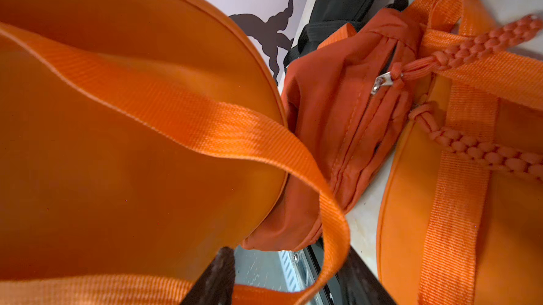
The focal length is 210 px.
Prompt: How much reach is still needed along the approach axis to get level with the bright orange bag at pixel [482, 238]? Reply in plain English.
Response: Still 22 millimetres.

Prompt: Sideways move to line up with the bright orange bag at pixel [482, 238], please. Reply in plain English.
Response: 114 millimetres to the right or so.

